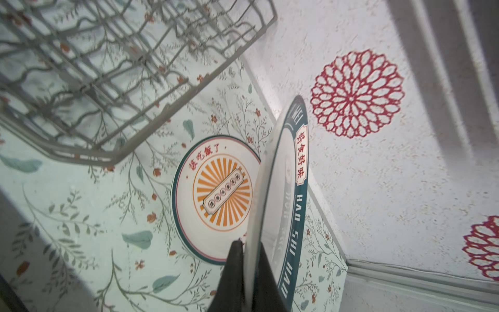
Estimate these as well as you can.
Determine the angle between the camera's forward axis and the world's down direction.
43°
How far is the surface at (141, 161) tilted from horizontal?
0°
